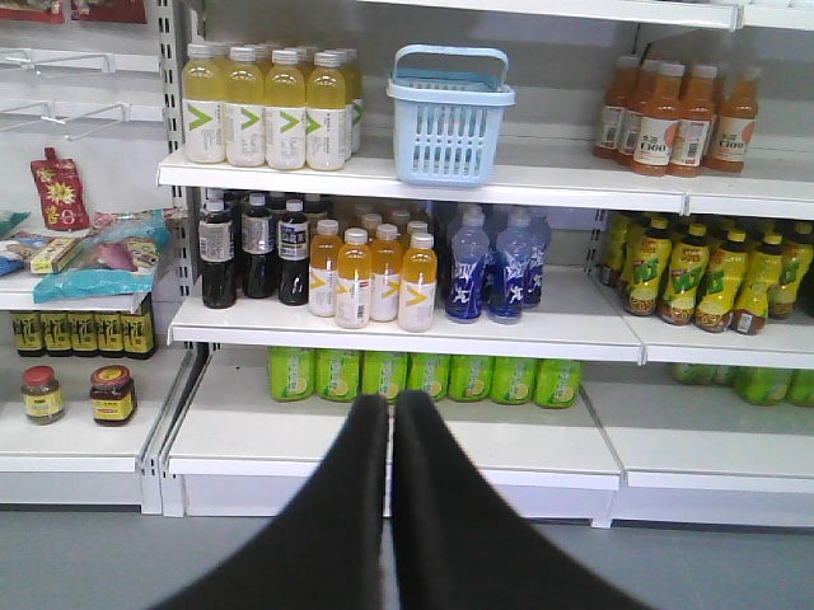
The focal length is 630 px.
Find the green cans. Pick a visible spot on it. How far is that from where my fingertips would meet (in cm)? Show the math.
Where the fingertips would meet: pixel (392, 438), depth ≈ 12.0 cm
Green cans: pixel (426, 379), depth ≈ 138.6 cm
Forward = object depth − fingertip depth = 138.6 − 12.0 = 126.6 cm
Right of the fingertips ≈ 7.9 cm
Down from the fingertips ≈ 18.6 cm
Distance = √(forward² + right² + down²) = √(126.6² + 7.9² + 18.6²) = 128.2 cm
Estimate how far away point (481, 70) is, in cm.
132.1
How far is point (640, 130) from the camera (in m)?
1.162
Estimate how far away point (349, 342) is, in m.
1.172
